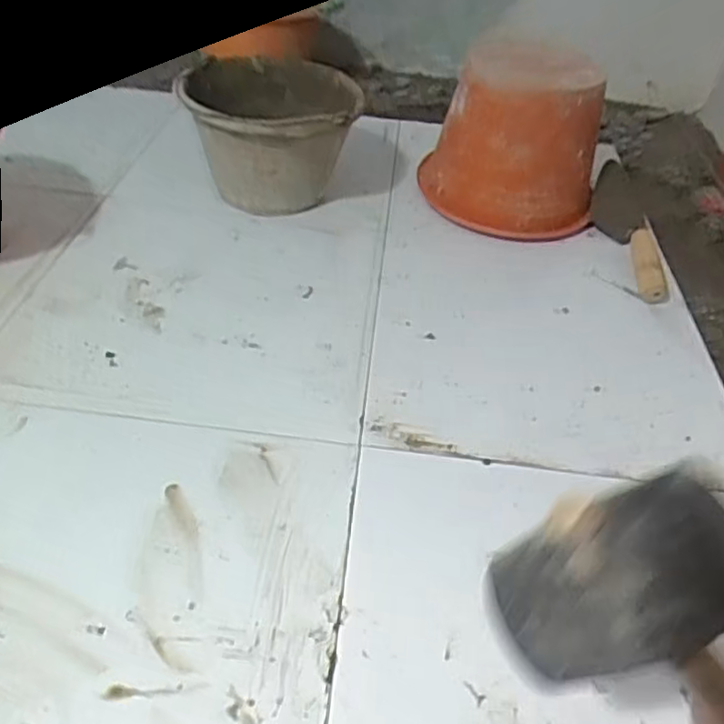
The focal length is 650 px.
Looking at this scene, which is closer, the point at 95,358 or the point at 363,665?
the point at 363,665

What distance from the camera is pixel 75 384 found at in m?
0.671

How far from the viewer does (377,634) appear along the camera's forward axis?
1.636 feet

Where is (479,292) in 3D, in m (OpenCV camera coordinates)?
(0.153, -0.090, 0.845)

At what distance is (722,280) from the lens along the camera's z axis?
1044mm

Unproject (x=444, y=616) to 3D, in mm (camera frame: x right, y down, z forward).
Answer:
(64, 199, 510)

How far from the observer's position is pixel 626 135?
1.540 m

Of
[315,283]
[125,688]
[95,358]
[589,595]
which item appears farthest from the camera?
[315,283]

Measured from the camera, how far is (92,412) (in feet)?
2.124

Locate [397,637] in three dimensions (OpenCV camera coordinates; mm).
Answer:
(27, 210, 498)

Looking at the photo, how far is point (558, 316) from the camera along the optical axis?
833 mm

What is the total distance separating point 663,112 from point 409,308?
135.0cm

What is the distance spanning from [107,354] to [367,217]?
1.456 ft

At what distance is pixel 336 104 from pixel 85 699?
2.923ft

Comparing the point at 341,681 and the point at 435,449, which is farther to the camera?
the point at 435,449

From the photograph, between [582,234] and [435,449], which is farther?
[582,234]

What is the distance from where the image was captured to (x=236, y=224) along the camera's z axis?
2.996ft

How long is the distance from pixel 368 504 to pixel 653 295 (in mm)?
511

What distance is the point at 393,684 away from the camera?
1.549 feet

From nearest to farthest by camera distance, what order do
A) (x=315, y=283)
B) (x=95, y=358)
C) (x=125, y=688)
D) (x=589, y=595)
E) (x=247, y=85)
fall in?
(x=589, y=595) < (x=125, y=688) < (x=95, y=358) < (x=315, y=283) < (x=247, y=85)

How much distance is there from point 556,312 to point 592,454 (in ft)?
0.799

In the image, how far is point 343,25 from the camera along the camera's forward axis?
1514 mm

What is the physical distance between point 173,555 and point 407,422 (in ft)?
0.847
